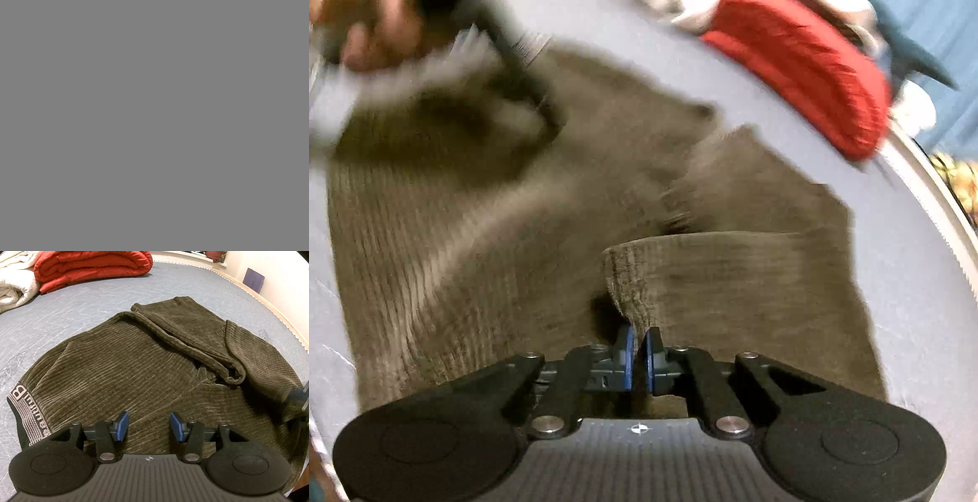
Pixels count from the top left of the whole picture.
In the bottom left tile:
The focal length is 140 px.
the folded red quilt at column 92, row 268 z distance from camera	18.7 inches
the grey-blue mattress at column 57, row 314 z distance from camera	13.4 inches
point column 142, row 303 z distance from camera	15.9 inches
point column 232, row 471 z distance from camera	1.8 inches
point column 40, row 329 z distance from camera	11.7 inches
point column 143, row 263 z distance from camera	20.5 inches
